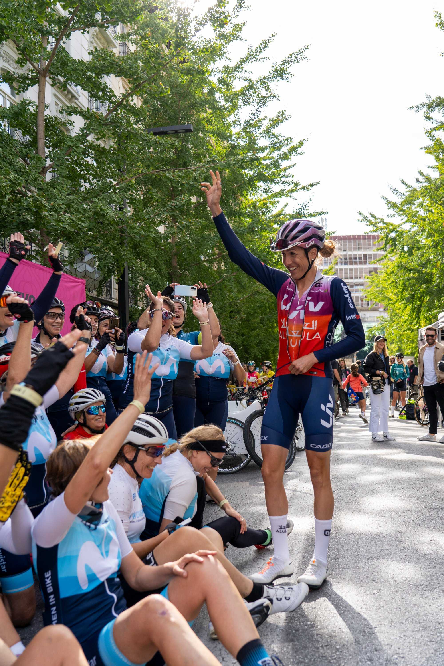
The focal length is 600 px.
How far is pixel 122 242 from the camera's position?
12.2 meters

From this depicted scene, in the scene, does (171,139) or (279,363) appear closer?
(279,363)

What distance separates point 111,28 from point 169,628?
1112 inches

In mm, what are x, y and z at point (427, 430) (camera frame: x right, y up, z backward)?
(4620, -2199, -13461)

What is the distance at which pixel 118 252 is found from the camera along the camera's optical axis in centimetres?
1189

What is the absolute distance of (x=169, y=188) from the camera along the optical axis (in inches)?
634

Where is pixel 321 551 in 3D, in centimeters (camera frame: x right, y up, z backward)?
(62, -137, -375)

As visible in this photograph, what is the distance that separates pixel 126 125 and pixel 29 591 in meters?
10.5

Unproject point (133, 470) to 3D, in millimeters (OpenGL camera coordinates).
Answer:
(-476, -739, -3217)

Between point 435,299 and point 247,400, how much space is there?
1427 centimetres

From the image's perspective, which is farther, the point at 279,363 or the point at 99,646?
the point at 279,363

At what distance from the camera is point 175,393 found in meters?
6.02

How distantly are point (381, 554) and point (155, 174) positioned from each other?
36.7ft

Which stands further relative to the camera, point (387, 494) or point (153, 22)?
point (153, 22)

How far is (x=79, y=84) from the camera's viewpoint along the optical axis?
37.0ft

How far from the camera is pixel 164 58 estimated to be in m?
12.4

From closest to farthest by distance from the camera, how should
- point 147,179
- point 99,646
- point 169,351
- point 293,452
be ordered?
1. point 99,646
2. point 169,351
3. point 293,452
4. point 147,179

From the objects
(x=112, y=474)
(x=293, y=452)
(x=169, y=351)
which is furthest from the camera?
(x=293, y=452)

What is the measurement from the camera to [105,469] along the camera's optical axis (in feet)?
7.13

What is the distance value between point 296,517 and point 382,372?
6655 millimetres

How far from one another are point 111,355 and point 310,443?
3.41 meters

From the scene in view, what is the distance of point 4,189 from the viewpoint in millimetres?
9047

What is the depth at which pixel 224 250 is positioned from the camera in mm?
18562
